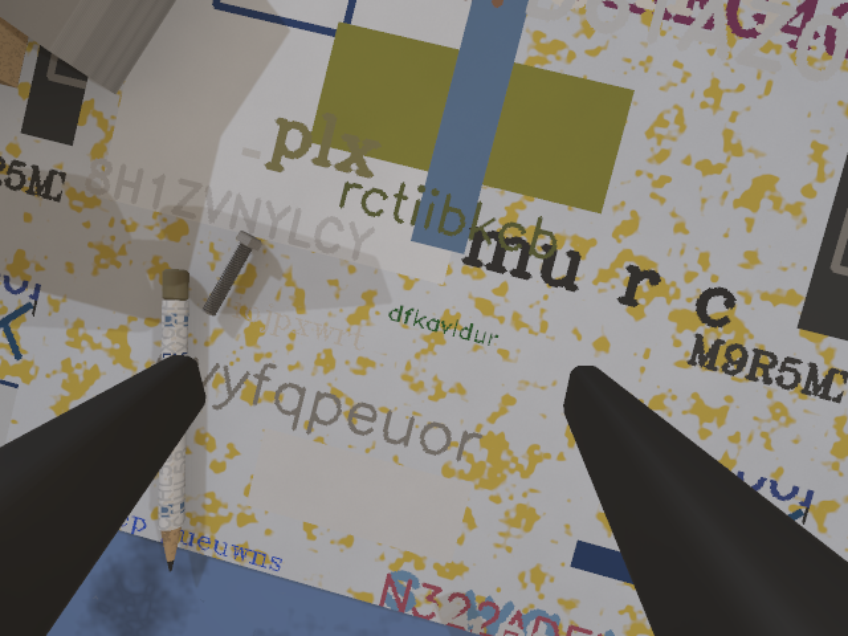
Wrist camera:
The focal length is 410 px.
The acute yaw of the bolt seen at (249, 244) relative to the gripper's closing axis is 61 degrees.
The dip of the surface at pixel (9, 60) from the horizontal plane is 90 degrees.
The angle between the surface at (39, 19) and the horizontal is 0 degrees.
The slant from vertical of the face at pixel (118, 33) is 0 degrees.
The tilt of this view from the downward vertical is 3 degrees.
